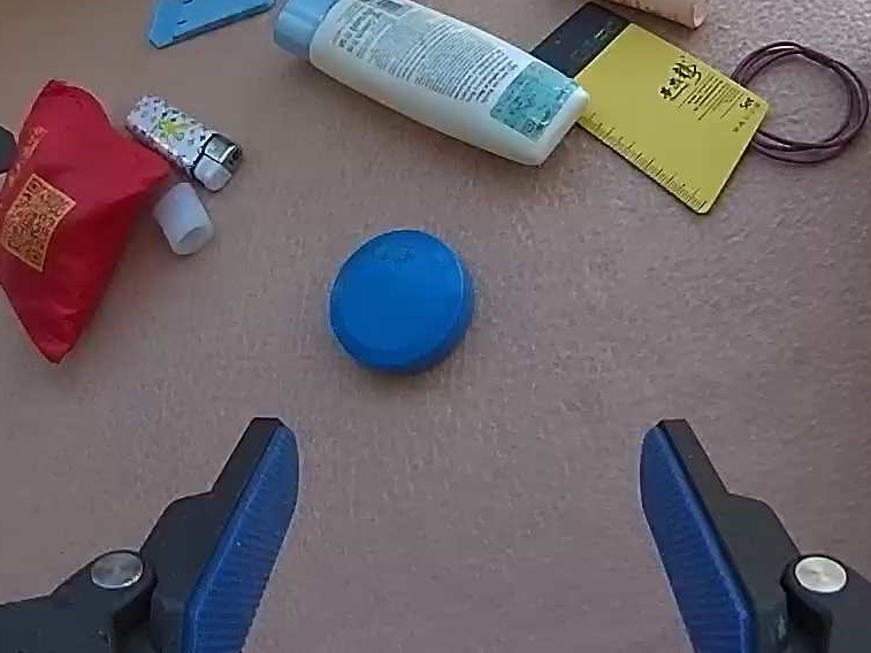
<question>If a scanner read the photo column by column starting from the right, which would it reach first: the round blue lid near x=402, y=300 or the yellow ruler card near x=664, y=108?</question>
<answer>The yellow ruler card</answer>
<question>If the yellow ruler card near x=664, y=108 and the round blue lid were packed into a tray keeping their left-to-right order from the photo, which end would the round blue lid go in, left or right?</question>
<answer>Left</answer>
<question>In standard image coordinates, where y grows downward, which of the yellow ruler card near x=664, y=108 or the round blue lid has the larger y value?</question>
<answer>The round blue lid</answer>
